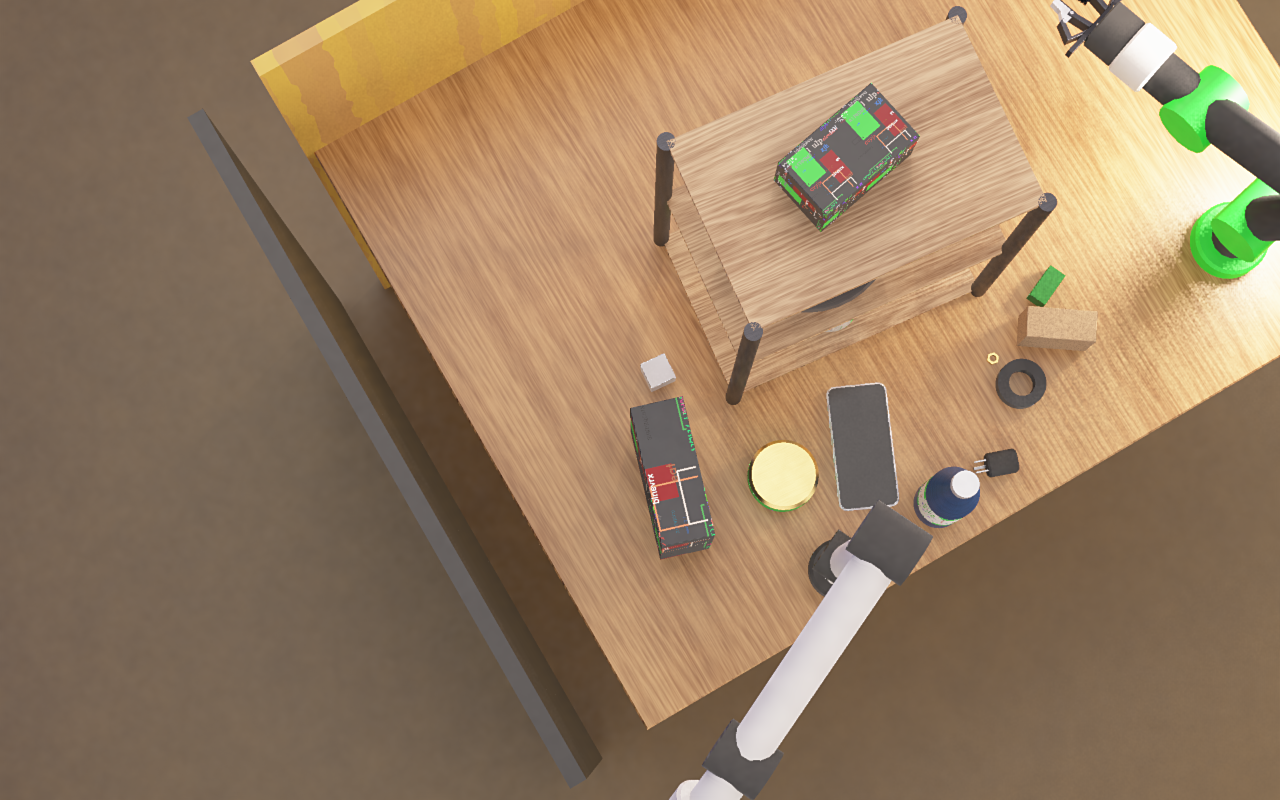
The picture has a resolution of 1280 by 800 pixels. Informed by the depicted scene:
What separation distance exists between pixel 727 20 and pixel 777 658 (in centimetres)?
116.9

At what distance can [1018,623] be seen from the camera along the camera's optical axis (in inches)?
139.52

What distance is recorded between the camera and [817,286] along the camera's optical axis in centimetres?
225.7

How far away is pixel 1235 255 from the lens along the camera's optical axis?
8.649 ft

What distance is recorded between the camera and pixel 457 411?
3591 millimetres

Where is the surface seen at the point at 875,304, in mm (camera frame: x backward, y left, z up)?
(-2489, -264, 107)

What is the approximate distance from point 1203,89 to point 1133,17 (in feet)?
0.379

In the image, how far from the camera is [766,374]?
2.711 metres

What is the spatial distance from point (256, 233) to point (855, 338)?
746 mm

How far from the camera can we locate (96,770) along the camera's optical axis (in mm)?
3509

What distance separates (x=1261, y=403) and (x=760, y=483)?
1271 millimetres

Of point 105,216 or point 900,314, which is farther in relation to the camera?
point 105,216

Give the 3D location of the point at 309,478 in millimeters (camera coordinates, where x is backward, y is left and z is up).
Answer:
(-3575, 533, -127)

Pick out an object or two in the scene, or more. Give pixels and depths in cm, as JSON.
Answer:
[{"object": "bottle", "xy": [947, 497], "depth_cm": 252.2}]

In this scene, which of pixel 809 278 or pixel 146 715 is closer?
pixel 809 278

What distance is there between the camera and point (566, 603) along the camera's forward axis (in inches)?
139.65

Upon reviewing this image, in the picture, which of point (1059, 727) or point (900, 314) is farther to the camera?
point (1059, 727)

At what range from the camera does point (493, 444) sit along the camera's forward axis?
2.707m
